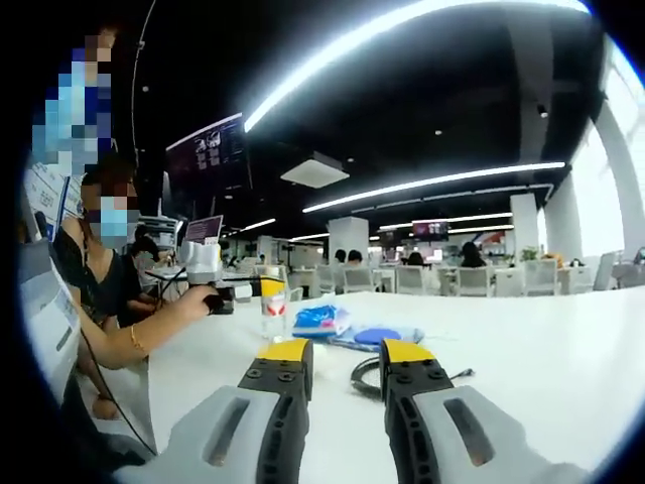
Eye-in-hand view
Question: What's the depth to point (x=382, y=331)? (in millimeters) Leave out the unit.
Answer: 501

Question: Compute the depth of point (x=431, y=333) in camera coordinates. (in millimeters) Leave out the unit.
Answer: 510

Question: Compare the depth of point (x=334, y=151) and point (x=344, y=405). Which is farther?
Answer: point (x=334, y=151)

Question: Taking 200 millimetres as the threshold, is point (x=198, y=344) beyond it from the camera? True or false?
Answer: True.

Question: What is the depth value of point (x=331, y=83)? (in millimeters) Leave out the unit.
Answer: 1978

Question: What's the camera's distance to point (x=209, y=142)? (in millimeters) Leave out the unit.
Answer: 782

